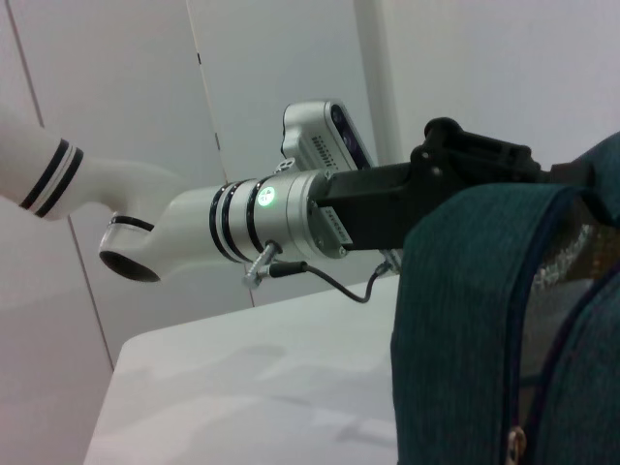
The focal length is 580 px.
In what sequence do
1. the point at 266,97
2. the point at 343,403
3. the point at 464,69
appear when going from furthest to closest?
the point at 266,97 → the point at 464,69 → the point at 343,403

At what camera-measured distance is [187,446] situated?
1.284ft

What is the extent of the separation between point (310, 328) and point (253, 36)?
28.70 inches

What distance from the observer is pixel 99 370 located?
50.63 inches

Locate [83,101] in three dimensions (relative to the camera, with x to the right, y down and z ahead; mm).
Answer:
(-453, -260, 1154)

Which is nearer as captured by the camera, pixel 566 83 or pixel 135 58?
pixel 566 83

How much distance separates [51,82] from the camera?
1139 millimetres

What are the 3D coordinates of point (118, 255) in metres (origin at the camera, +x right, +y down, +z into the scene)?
(-0.137, 0.014, 0.408)

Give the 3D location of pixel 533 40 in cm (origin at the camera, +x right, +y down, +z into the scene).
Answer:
(25.0, -22.4, 68.4)

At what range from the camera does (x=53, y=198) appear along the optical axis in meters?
0.389

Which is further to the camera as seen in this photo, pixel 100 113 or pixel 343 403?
pixel 100 113

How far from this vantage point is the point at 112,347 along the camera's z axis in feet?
4.214

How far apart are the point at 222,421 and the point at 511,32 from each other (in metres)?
0.573

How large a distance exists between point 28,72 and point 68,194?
0.880m

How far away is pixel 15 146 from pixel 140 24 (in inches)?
32.57

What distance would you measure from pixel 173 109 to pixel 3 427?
76.6 cm

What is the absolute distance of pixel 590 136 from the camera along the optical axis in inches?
24.88

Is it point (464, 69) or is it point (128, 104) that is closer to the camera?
point (464, 69)

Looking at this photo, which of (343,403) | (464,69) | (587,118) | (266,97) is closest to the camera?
(343,403)

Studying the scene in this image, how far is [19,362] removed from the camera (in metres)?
1.250

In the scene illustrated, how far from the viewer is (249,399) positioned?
43.9 centimetres

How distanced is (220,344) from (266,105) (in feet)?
2.257

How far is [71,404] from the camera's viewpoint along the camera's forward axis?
1.281m
